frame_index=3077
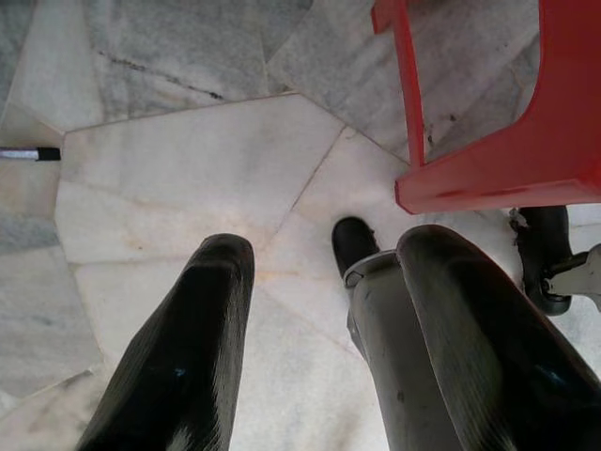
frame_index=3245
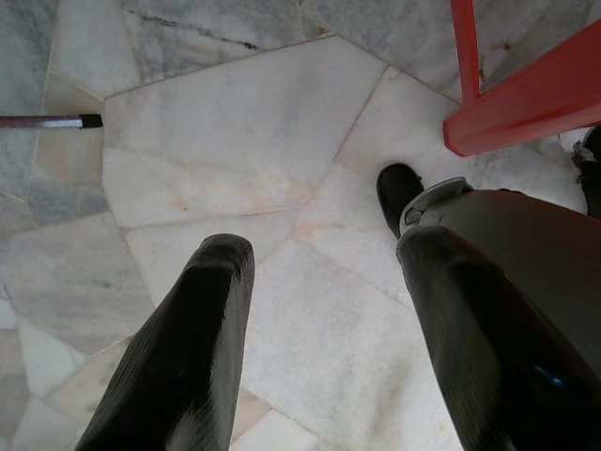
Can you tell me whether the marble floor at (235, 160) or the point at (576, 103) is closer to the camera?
The point at (576, 103)
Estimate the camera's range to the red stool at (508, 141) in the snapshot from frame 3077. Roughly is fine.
28 centimeters
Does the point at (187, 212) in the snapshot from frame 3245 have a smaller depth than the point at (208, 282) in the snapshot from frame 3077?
No
